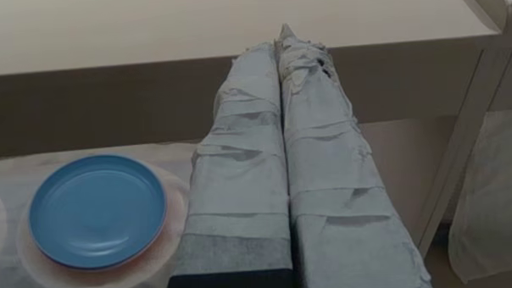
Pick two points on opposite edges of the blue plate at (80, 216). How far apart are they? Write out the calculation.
Real span: about 18.6 cm
Edge pixels: (32, 233), (163, 190)
Span in pixels = sqrt((163 - 32)^2 + (233 - 190)^2) = 138 px
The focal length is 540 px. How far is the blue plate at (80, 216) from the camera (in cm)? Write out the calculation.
Distance from the camera = focal length * real span / span in pixels = 540 * 18.6 / 138 = 72.8 cm
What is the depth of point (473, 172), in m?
0.72
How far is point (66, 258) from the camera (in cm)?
71.3
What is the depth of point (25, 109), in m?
0.42
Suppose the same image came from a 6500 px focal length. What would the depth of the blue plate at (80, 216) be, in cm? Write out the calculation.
Distance from the camera = focal length * real span / span in pixels = 6500 * 18.6 / 138 = 876.1 cm
